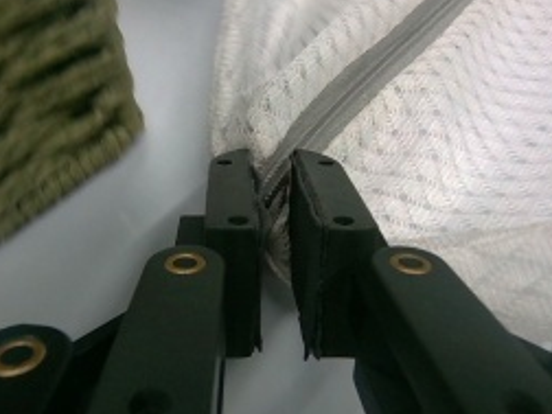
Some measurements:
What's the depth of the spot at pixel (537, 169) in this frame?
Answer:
Close to 13.3 centimetres.
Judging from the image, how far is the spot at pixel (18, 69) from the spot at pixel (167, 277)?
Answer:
About 4.7 centimetres.
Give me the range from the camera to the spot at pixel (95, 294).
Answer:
It's roughly 10.4 centimetres from the lens.
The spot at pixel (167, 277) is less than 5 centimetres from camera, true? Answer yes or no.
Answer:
no
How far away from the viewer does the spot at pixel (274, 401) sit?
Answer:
Estimated at 10.0 centimetres.
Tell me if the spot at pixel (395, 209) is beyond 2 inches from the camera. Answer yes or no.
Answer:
yes
